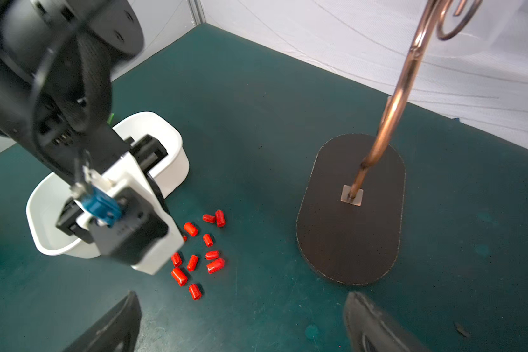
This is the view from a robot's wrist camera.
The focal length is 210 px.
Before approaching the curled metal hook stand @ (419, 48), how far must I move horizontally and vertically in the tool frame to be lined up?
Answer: 13.0 cm to the right / 10.2 cm up
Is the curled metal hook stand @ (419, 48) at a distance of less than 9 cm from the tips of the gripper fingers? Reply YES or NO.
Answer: NO
